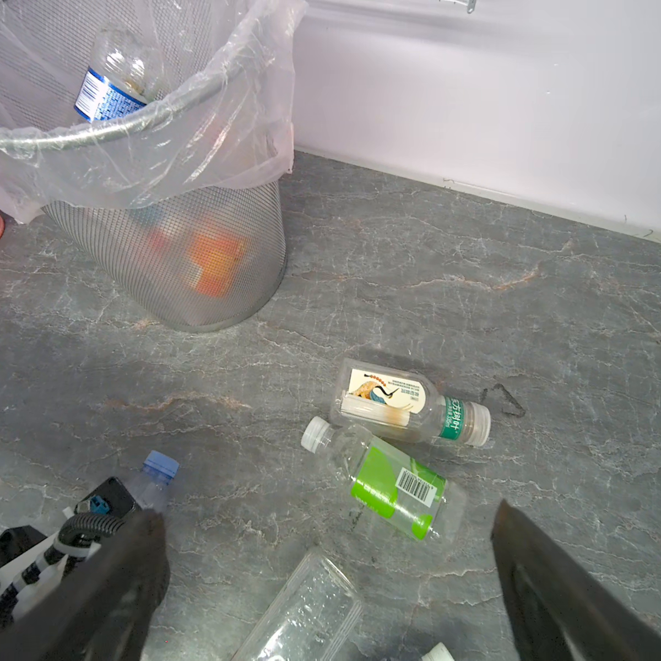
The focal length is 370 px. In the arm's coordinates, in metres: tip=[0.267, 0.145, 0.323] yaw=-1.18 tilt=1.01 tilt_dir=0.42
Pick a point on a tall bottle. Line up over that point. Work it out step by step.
Tall bottle: pixel (303, 606)
Where the gripper would land: (338, 549)
Offset right in the image ≈ -0.027 m
Offset up in the image ≈ -0.037 m
Image right, in the arm's axes = (cos(yaw), sin(yaw)) = (cos(-1.18), sin(-1.18)) = (0.381, -0.925)
Image up, in the arm's axes = (-sin(yaw), cos(yaw)) = (0.925, 0.381)
Move = offset right * image right + offset up * image up = -0.027 * (0.381, -0.925) + (-0.037) * (0.925, 0.381) = (-0.045, 0.011) m
New position = tip + move = (0.267, 0.145) + (-0.045, 0.011) = (0.222, 0.156) m
Distance to move = sqrt((-0.045)^2 + 0.011^2) = 0.046 m
Lined up before the move (within 0.02 m)? 0.046 >= 0.02, so no
